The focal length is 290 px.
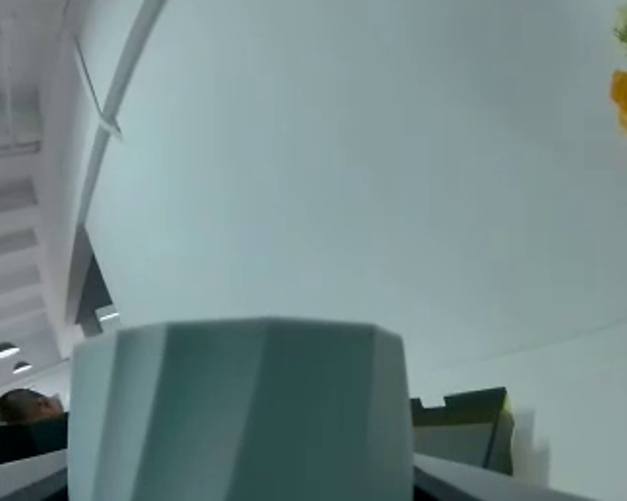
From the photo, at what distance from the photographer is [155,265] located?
1161 mm

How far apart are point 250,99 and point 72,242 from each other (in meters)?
2.056

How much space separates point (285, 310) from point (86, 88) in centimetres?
145.7

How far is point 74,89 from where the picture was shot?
4.045 feet

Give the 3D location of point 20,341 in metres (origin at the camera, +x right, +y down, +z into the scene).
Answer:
(-5.516, 1.571, 3.618)

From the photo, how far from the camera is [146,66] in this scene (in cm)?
90.0

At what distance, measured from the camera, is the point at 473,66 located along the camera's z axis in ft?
1.415

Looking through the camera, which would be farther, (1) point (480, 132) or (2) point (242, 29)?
(2) point (242, 29)

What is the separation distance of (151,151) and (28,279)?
496.5cm

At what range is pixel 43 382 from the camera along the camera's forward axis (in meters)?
3.918

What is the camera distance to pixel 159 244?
1.097m

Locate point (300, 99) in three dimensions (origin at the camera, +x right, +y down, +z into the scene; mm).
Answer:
(-17, -328, 619)

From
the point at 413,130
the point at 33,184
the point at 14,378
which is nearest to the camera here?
the point at 413,130

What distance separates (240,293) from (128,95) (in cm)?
96.0

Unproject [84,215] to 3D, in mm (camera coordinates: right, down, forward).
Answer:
(-1524, -294, 1608)

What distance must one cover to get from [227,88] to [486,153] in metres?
0.623

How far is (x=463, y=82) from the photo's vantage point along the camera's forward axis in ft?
1.465

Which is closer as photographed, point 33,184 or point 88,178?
point 88,178

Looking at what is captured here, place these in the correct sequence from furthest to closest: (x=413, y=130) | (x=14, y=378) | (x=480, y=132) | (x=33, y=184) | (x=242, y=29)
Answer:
(x=14, y=378)
(x=33, y=184)
(x=242, y=29)
(x=413, y=130)
(x=480, y=132)

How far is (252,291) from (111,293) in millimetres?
1473

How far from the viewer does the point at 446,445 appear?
0.805ft

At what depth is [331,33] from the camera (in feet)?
1.790
